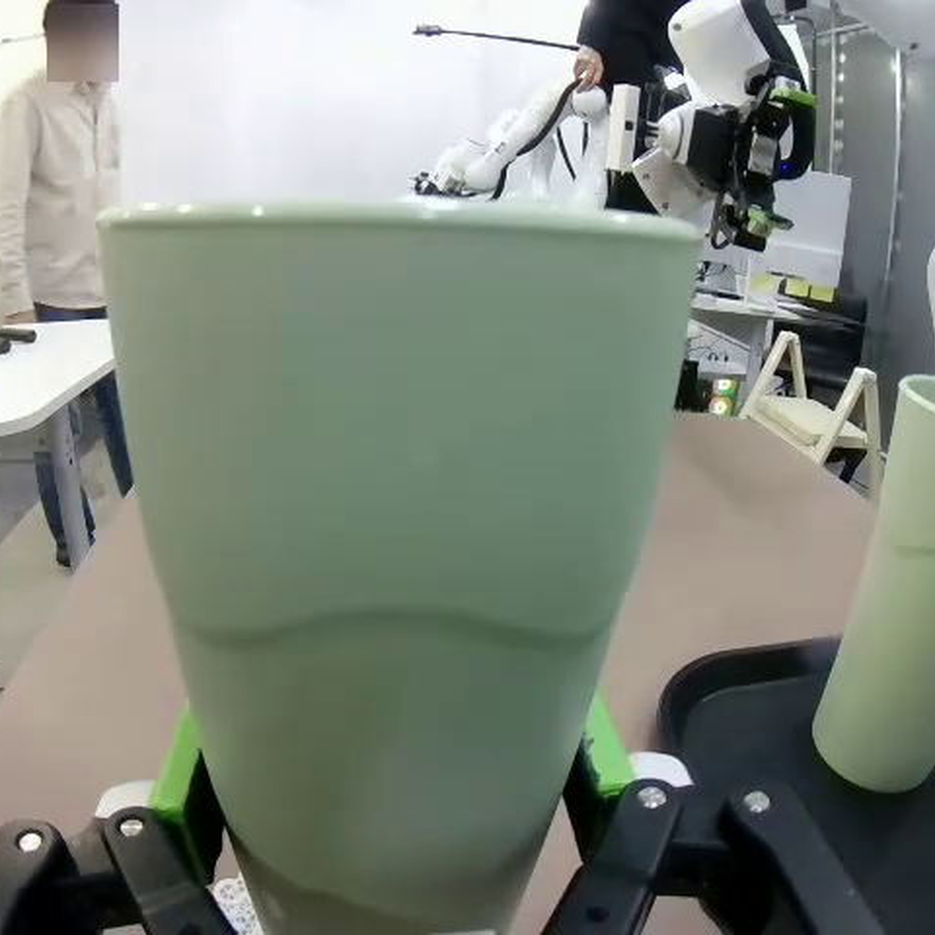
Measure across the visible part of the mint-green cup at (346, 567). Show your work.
Physical size: about 5.6 cm
Edges: (154, 567), (634, 567)
Size in pixels = 634 - 154 = 480 px
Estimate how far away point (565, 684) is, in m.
0.08
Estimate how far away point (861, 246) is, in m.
3.21
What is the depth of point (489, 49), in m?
2.74
